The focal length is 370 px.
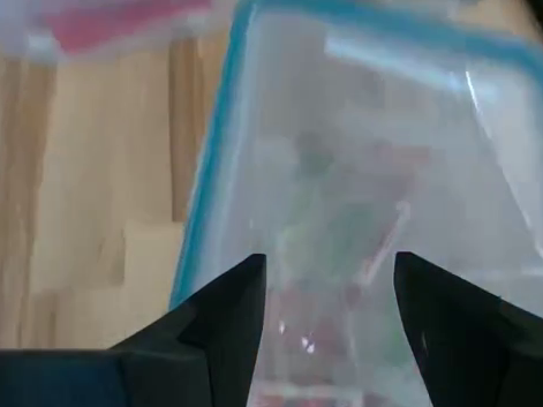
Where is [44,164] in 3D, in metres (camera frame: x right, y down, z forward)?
(-0.124, -0.022, 0.213)

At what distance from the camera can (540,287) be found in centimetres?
22.2

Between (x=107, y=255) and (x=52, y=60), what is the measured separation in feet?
0.444

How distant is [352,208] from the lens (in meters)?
0.226

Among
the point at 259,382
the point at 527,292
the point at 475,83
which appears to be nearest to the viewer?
the point at 259,382

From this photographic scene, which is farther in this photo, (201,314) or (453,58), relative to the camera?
(453,58)

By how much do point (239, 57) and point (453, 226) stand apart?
185 millimetres

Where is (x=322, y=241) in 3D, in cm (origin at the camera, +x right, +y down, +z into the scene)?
(3.0, 2.2, 21.4)

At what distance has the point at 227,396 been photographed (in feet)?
0.226

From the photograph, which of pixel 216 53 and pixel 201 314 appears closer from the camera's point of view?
pixel 201 314

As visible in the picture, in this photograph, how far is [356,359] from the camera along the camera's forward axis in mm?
189

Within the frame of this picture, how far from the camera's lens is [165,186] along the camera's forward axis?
21.7 centimetres

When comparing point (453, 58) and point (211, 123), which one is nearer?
point (211, 123)

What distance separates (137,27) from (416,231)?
0.760 ft

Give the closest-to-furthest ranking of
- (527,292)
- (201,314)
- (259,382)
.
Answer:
(201,314) < (259,382) < (527,292)

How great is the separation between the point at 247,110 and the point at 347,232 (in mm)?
103

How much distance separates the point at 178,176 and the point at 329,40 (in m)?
0.160

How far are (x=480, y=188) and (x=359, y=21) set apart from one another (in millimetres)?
164

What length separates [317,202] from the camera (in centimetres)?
22.4

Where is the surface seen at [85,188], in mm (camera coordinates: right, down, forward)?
(-101, -8, 210)

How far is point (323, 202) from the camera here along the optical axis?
0.737 feet

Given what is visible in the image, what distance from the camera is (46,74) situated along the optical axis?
237 mm

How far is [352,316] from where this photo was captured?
198 millimetres
